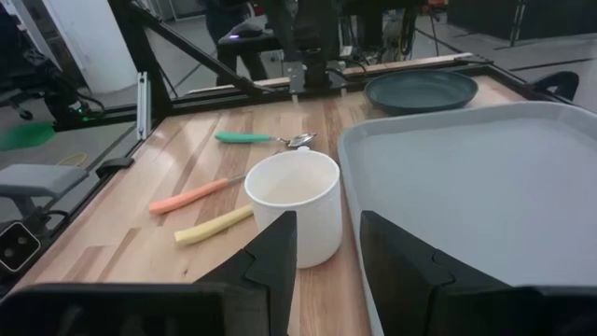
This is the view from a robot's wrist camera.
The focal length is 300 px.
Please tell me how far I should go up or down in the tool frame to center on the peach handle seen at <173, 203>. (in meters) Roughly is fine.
Down 0.13 metres.
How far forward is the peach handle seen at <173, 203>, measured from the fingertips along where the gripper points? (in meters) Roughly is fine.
0.26 metres.
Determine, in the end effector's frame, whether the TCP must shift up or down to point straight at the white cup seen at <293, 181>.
Down.
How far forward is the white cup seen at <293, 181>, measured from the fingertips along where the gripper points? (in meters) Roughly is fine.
0.19 metres.
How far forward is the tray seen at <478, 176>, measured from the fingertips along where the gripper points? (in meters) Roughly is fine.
0.25 metres.
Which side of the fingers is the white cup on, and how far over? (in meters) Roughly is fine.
Left 0.02 metres.
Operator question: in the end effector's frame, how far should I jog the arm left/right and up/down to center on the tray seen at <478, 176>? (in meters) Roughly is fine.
Right 0.21 metres / down 0.08 metres.
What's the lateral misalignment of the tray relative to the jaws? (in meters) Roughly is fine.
Right 0.21 metres.
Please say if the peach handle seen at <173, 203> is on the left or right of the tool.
Left.
